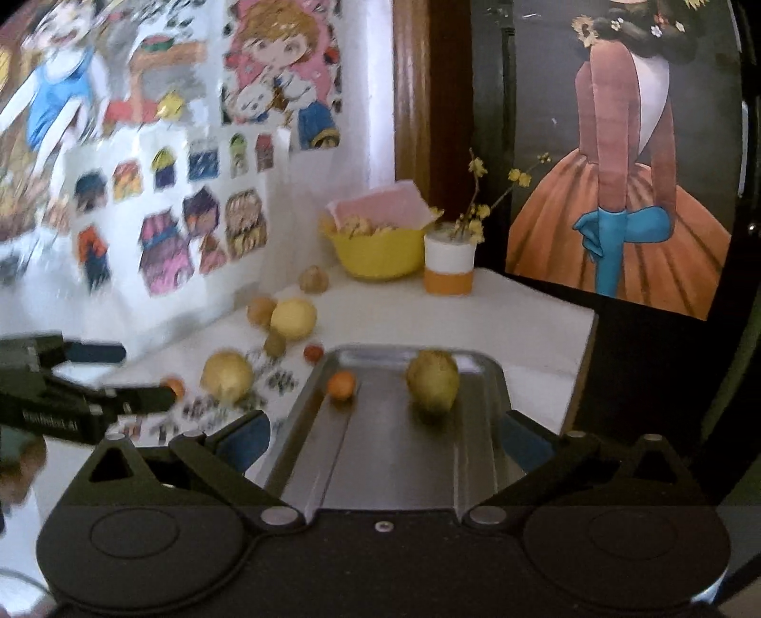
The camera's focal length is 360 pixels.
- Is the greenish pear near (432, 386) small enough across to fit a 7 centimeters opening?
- Yes
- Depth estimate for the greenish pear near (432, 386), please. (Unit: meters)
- 0.32 meters
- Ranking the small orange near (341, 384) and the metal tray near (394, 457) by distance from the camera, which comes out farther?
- The small orange
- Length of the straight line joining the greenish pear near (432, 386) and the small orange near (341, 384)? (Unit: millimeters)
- 92 millimeters
